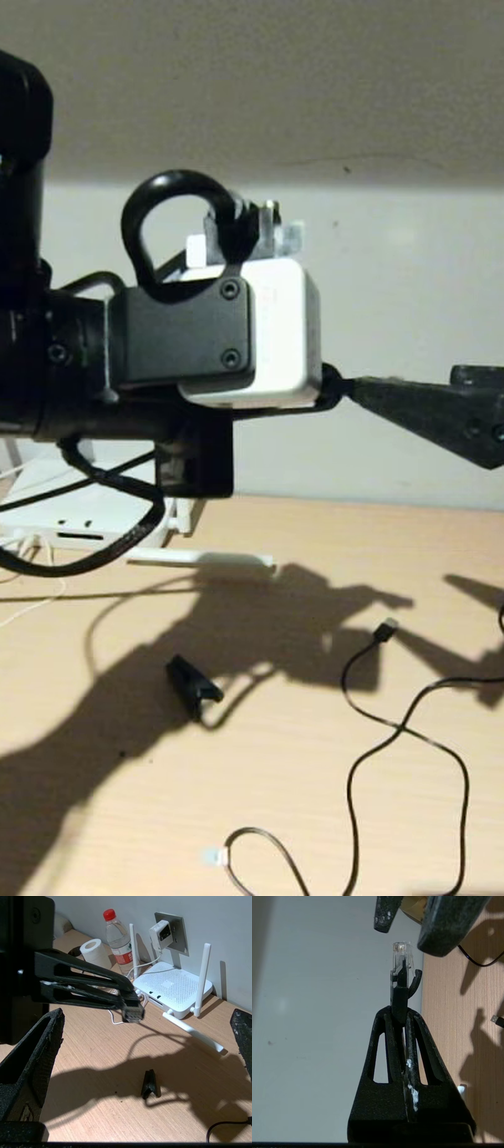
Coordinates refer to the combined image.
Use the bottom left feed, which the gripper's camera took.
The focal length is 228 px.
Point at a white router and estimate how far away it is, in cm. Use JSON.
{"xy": [172, 987], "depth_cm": 56.7}
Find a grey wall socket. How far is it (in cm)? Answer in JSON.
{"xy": [177, 935], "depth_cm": 54.4}
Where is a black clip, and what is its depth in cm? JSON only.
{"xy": [149, 1085], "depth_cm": 44.2}
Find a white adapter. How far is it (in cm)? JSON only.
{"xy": [160, 934], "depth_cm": 53.6}
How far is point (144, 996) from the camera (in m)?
0.613
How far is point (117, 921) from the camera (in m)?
0.620
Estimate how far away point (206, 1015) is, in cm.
51.8
